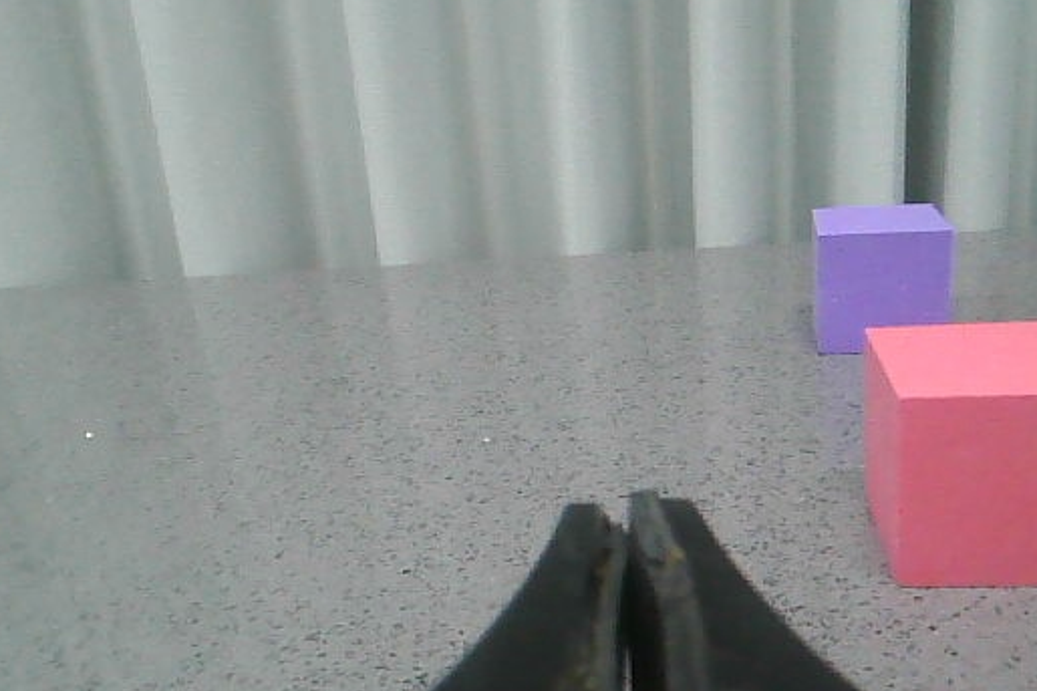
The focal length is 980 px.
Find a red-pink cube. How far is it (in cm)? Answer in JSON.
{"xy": [991, 418], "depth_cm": 27.1}
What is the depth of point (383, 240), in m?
0.713
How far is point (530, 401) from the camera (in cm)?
44.8
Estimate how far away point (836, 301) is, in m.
0.470
